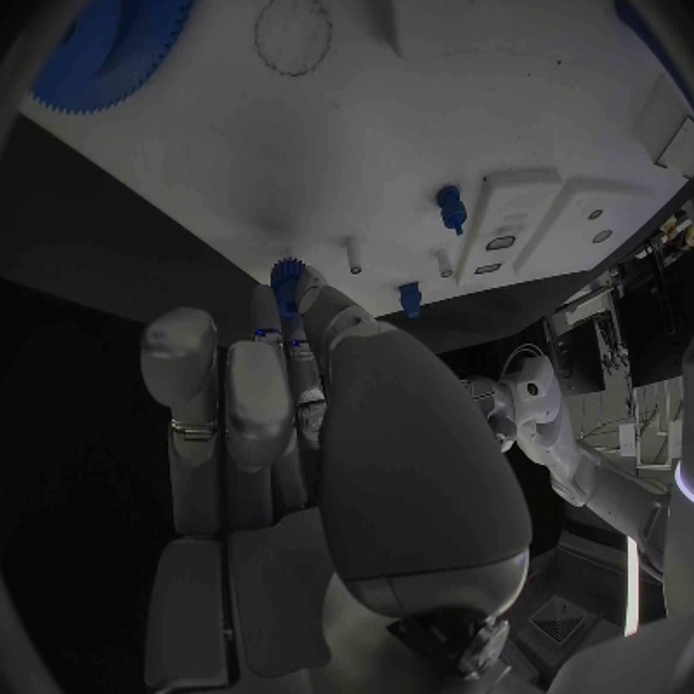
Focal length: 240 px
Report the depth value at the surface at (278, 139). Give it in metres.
In camera coordinates, the surface at (278, 139) has a depth of 0.079 meters.

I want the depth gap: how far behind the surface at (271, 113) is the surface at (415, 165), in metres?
Taking the surface at (271, 113) as the reference, the surface at (415, 165) is farther away by 0.032 meters.

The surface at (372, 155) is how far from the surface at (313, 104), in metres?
The estimated distance from the surface at (372, 155) to the surface at (313, 104) is 0.034 meters.

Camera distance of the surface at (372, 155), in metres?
From the look of it, the surface at (372, 155) is 0.094 meters from the camera.

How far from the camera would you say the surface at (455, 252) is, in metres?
The surface at (455, 252) is at a depth of 0.175 meters.

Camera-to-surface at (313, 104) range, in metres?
The range from the camera to the surface at (313, 104) is 0.070 meters.

